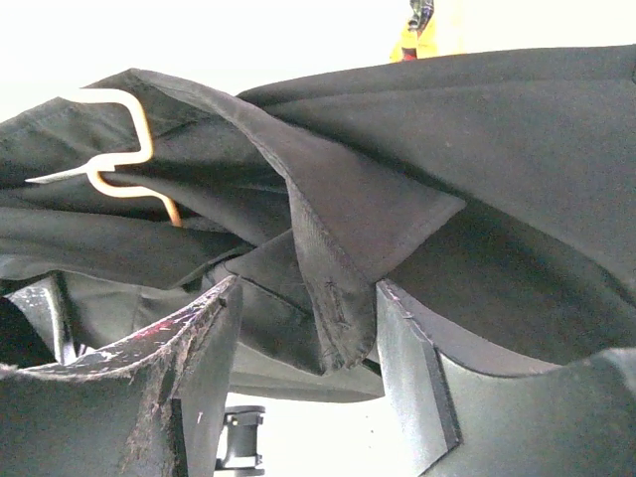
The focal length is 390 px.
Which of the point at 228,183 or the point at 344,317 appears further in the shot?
the point at 228,183

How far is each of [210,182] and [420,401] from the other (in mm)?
140

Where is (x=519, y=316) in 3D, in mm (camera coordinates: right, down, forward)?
(90, 34, 174)

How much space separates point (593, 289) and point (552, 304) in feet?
0.061

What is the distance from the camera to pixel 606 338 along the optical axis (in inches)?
6.91

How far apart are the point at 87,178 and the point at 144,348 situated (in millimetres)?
130

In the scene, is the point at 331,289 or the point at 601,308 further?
the point at 601,308

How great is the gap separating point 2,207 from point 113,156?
0.061 metres

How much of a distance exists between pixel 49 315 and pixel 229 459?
38.7 cm

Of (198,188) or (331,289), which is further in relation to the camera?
(198,188)

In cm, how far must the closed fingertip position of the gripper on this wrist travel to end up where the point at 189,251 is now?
6.5

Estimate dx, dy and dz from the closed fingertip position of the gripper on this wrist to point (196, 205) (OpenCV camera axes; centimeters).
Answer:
(-5.2, -3.7, 2.8)

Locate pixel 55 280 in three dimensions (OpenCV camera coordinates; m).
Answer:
(-0.139, 0.021, 0.204)

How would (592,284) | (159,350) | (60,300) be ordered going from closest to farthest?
(159,350)
(592,284)
(60,300)

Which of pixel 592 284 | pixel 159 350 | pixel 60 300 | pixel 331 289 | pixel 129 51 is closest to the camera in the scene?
pixel 159 350

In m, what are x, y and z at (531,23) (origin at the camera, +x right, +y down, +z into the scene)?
(0.259, -0.265, 0.467)

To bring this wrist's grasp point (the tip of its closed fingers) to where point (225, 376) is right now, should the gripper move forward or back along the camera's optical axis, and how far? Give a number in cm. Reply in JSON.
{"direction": "back", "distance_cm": 3.1}

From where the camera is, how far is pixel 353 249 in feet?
0.422

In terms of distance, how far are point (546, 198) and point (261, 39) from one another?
2.761ft

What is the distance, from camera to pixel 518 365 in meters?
0.076

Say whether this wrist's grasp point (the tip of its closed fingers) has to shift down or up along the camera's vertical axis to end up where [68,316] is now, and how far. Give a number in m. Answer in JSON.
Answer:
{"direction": "down", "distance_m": 0.023}

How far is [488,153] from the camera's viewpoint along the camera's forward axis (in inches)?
6.21

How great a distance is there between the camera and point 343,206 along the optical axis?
13.6cm

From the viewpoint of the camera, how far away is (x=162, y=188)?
7.03 inches

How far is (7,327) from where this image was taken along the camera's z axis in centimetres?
21.1

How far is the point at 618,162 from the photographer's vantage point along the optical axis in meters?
0.153

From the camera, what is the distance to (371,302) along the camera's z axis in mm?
130
